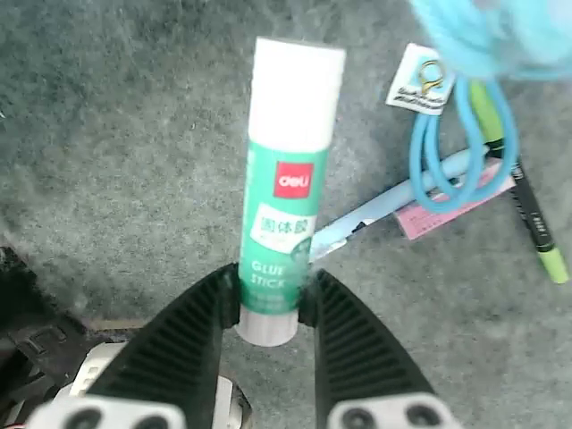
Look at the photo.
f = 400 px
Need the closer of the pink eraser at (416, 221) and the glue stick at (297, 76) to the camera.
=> the glue stick
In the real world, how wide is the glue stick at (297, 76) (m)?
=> 0.021 m
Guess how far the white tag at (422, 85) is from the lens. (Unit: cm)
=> 20.7 cm
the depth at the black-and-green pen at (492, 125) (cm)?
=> 21.1 cm
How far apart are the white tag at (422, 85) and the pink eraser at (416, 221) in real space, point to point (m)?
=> 0.072 m
